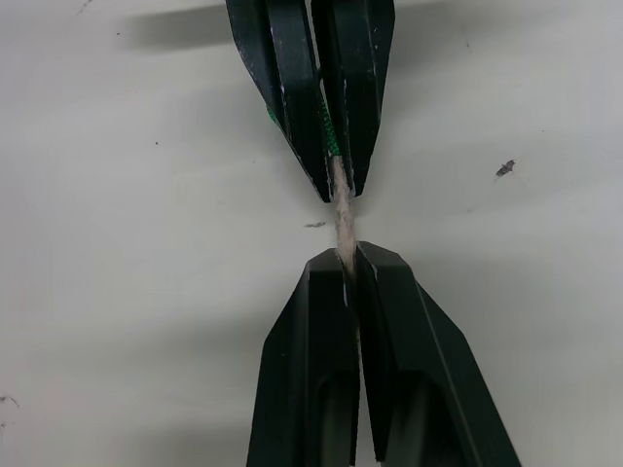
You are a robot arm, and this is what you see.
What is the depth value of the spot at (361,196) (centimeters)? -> I'd say 11.3 centimeters.
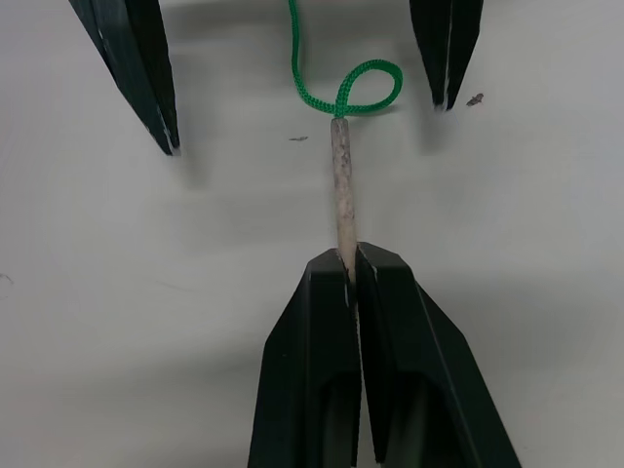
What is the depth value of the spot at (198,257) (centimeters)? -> I'd say 11.1 centimeters.
